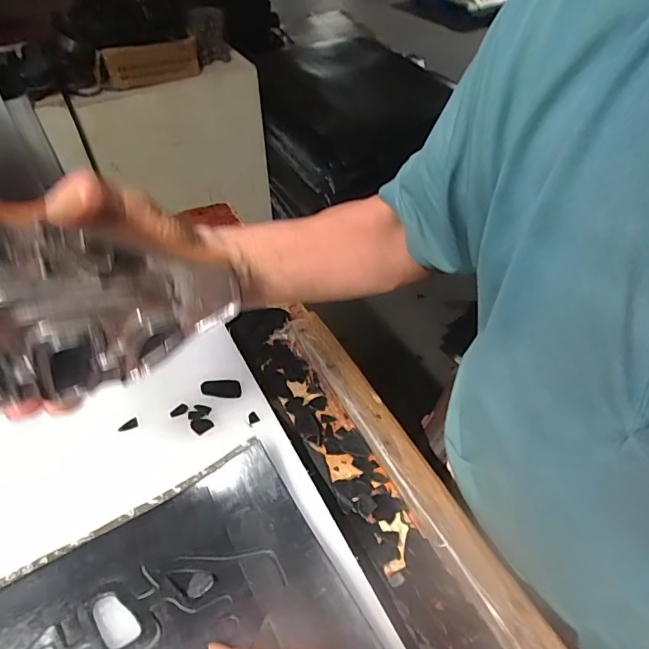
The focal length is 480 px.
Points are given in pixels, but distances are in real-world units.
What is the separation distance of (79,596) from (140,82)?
148.6 centimetres

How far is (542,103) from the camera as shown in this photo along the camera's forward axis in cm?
24.9

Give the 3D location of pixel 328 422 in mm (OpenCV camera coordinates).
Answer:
(4, 97, 471)

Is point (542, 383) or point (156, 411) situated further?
point (156, 411)

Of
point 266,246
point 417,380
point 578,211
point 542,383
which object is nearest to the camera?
point 578,211

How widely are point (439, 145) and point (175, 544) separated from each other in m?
0.349

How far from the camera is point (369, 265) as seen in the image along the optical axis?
16.25 inches

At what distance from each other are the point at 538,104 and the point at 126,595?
0.403 m

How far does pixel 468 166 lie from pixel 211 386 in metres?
0.301

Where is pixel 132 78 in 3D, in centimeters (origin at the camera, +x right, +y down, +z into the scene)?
(-57.4, -73.7, 142.6)

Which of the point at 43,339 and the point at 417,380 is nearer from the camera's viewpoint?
the point at 43,339

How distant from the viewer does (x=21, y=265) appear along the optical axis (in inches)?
9.95

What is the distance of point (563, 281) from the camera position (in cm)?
24.3

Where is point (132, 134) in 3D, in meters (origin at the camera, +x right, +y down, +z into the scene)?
(-0.631, -0.626, 1.566)

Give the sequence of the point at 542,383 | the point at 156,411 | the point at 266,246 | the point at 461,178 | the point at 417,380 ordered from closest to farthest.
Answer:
the point at 542,383, the point at 461,178, the point at 266,246, the point at 156,411, the point at 417,380

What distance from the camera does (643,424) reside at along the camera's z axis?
20.4 cm

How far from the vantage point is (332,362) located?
49.7 cm

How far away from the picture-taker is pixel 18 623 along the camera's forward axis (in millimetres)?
321

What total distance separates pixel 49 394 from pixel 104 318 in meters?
0.062

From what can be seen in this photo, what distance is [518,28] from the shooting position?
0.254 m

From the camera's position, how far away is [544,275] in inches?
10.06

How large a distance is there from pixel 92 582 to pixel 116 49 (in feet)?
4.743

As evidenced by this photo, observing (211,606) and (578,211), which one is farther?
(211,606)
